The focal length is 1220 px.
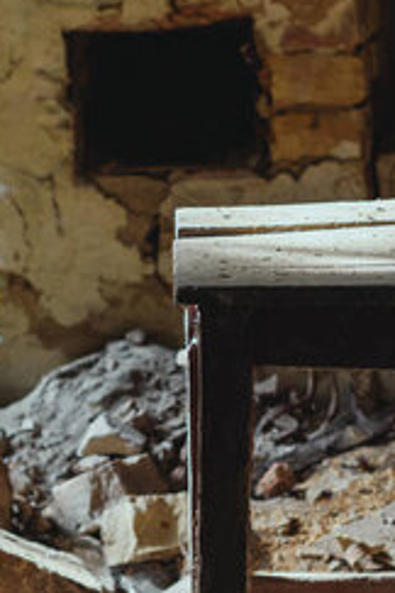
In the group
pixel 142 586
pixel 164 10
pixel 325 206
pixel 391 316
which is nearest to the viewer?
pixel 391 316

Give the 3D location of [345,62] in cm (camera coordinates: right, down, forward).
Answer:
(43, -68, 351)

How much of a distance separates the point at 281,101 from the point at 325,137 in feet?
0.55

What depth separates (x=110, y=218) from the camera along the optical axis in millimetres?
3698

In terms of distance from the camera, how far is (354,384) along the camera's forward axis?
11.8 feet

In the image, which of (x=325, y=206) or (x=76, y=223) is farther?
(x=76, y=223)

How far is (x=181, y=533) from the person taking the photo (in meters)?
2.99

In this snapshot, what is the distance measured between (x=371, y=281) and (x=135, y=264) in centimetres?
209

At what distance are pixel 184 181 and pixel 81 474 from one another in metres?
0.93

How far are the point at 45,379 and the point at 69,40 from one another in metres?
1.04

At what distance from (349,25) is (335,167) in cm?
41

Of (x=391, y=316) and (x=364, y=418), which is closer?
(x=391, y=316)

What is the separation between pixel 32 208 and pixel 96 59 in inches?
22.3

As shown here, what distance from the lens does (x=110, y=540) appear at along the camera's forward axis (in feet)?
9.92

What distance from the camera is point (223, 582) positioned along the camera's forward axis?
1.80 m

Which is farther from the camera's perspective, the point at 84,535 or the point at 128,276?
the point at 128,276

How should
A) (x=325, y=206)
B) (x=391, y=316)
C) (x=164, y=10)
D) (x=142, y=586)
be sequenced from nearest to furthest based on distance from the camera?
(x=391, y=316) < (x=325, y=206) < (x=142, y=586) < (x=164, y=10)

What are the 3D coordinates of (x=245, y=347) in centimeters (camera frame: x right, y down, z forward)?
(7, 7, 171)

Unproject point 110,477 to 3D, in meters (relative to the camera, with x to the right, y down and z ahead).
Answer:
(-0.23, 0.47, 3.22)

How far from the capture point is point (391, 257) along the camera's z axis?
179 cm

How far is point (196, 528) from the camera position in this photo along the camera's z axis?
1.81m

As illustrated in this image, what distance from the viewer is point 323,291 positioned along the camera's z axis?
1.67m

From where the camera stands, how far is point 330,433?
139 inches
